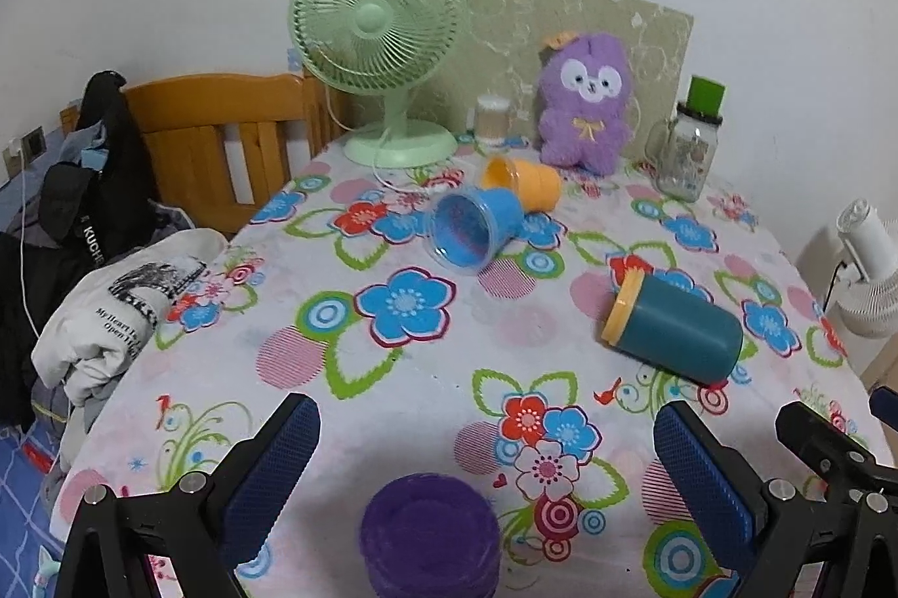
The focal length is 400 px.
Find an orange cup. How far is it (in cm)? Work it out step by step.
Position in the image: (536, 183)
Edge pixels: (481, 175), (560, 194)
Size in pixels = sqrt((560 - 481)**2 + (194 - 175)**2) = 81 px
True size ~ 9.3 cm
Distance = focal length * true size / size in pixels = 400 * 9.3 / 81 = 45.9 cm
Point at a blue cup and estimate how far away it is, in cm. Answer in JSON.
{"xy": [464, 219], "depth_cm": 39.0}
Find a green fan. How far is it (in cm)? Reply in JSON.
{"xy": [380, 9], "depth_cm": 36.4}
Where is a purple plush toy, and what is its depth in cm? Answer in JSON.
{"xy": [584, 82], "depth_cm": 52.5}
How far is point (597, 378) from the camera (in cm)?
29.2
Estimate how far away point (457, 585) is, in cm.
11.2
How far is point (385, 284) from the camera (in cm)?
35.2
